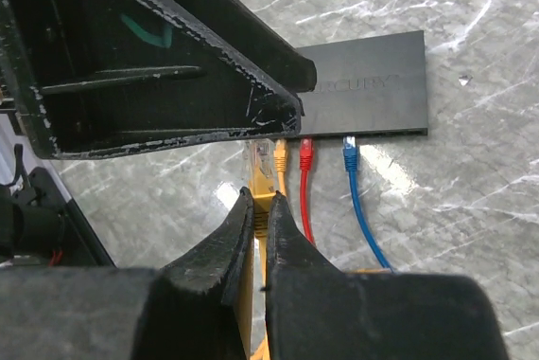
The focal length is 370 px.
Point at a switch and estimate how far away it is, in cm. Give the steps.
Location: (383, 105)
Edges: (361, 38), (364, 134)
Size in the image = √((364 − 361)² + (134 − 38)²) = 96 px
Actual size ≈ 10.0 cm
Depth = focal length × actual size ÷ size in the image = 370 × 10.0 ÷ 96 = 38.5 cm
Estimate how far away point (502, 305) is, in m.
0.305
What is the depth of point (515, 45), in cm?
34.8
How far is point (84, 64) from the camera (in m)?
0.123
